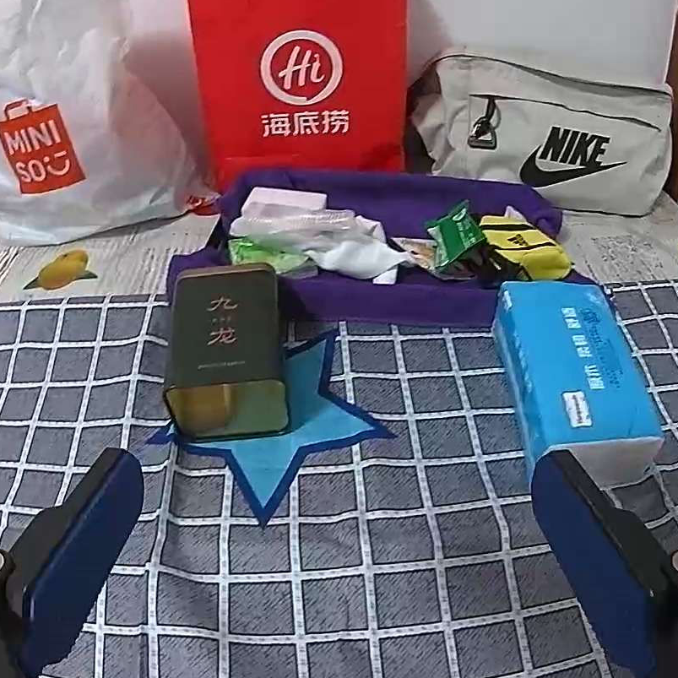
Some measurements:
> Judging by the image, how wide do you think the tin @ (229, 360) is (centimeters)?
7.7 centimeters wide.
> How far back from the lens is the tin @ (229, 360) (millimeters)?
326 millimeters from the camera.
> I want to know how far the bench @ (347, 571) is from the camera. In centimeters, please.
27.6 centimeters, roughly.
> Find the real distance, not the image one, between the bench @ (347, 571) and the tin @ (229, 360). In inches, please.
I get 5.9 inches.
